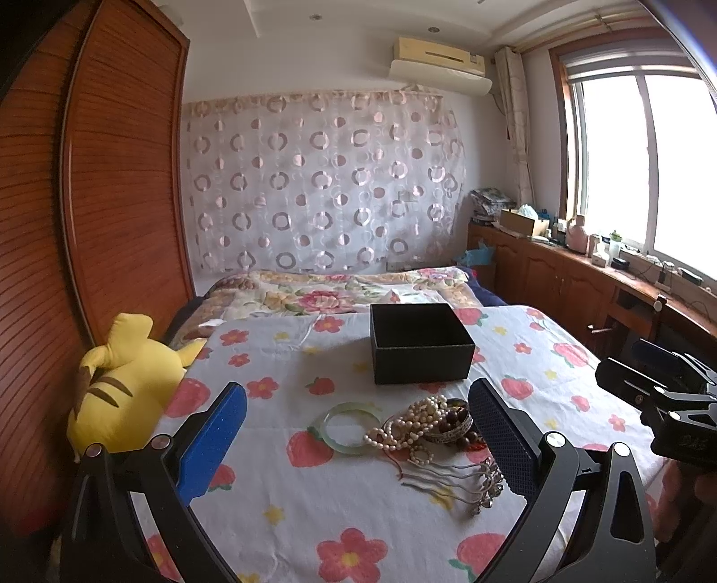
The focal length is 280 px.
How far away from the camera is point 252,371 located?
1.175 feet

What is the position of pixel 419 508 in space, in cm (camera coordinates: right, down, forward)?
(5.2, 17.2, 18.3)

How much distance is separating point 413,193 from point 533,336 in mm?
1859

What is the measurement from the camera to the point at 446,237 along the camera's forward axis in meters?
2.192

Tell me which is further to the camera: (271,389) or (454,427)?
(271,389)

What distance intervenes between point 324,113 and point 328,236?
38.74 inches

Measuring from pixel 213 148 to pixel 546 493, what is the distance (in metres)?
2.335

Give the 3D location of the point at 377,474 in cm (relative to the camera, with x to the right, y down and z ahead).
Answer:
(1.8, 15.5, 21.9)

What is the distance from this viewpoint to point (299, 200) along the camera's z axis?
1.942 meters

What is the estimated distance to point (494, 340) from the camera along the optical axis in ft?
1.391

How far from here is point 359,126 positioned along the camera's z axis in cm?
176.8

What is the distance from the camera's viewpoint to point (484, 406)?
0.302ft

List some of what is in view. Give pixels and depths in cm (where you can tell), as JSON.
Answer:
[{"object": "green jade bangle", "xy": [348, 426]}, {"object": "open black box", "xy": [420, 343]}, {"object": "folded flowered quilt", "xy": [341, 292], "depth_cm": 132.3}, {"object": "yellow plush toy", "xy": [121, 390]}, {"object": "flowered bed sheet", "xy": [359, 507], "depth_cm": 18.7}, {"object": "pearl strand", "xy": [412, 424]}]

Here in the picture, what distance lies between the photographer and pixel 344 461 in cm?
23.3

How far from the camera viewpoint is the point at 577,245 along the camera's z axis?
127.8cm

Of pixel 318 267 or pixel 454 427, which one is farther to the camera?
pixel 318 267

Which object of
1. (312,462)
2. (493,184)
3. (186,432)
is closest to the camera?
(186,432)

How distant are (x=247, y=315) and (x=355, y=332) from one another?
2.379 feet
